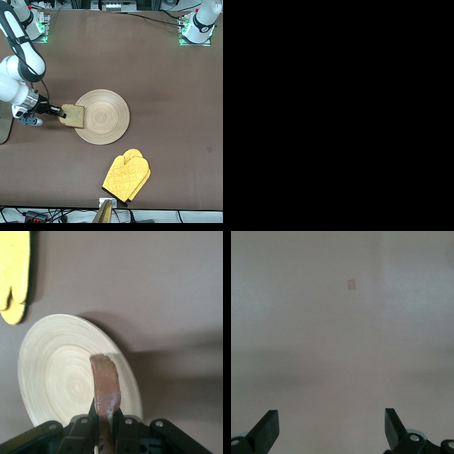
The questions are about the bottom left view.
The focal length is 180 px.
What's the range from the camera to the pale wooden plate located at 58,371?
About 38.0 cm

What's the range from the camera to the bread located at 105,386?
About 12.7 cm

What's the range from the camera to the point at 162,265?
About 25.0 cm

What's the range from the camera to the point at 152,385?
About 28.6 cm

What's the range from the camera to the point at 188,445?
About 9.2 cm

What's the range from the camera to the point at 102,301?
About 31.4 cm

